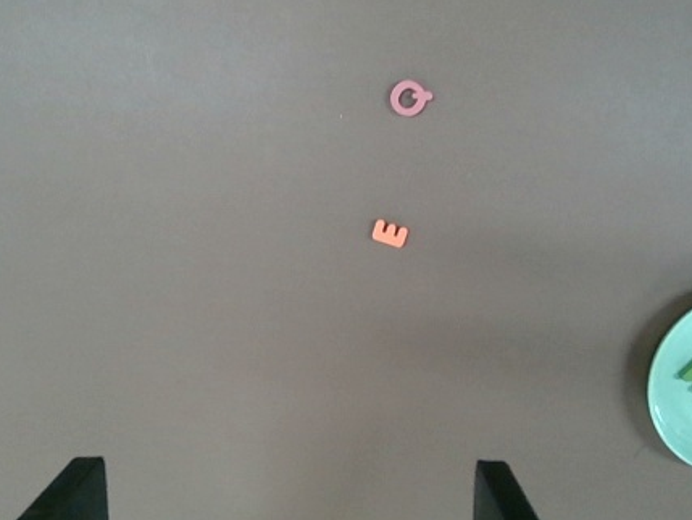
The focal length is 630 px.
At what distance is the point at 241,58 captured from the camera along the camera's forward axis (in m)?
0.59

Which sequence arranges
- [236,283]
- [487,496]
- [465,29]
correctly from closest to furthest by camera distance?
[487,496], [465,29], [236,283]

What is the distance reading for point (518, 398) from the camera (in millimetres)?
655

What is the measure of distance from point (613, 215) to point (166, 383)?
0.48 meters

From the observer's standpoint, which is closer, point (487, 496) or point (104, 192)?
point (487, 496)

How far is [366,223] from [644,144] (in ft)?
0.91

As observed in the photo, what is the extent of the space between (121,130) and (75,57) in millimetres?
80

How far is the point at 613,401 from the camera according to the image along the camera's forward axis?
0.66 meters

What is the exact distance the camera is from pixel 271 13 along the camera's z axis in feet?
1.92

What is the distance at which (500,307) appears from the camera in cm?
63.7

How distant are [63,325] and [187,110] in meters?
0.26

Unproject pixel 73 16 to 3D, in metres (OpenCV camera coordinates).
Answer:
(-0.259, -0.231, 0.583)

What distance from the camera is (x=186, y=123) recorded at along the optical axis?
0.60 meters

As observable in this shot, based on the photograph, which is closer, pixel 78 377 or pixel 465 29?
pixel 465 29

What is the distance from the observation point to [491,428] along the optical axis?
2.170 feet

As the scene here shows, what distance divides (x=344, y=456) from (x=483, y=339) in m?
0.19

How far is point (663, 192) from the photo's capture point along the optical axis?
615 mm

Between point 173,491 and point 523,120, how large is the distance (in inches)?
20.95

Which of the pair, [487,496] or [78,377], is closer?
[487,496]

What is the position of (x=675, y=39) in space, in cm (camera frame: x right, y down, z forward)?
(30.8, -20.6, 58.8)

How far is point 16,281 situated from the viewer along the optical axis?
24.88 inches

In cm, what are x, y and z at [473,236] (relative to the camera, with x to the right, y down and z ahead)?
(12.6, -2.3, 62.3)

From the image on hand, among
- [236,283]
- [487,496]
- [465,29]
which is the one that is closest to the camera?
[487,496]
